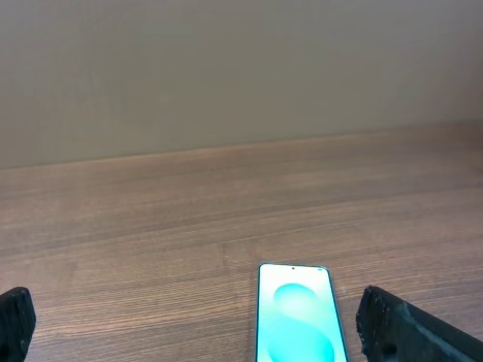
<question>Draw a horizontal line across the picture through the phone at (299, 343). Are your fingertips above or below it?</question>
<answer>above</answer>
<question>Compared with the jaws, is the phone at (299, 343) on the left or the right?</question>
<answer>right</answer>
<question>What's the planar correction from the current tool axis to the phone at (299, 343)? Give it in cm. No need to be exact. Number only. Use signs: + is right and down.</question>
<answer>8, 16</answer>
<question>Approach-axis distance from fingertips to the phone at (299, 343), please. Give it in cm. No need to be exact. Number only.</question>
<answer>11</answer>
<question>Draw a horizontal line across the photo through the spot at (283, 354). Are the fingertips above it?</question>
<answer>yes</answer>
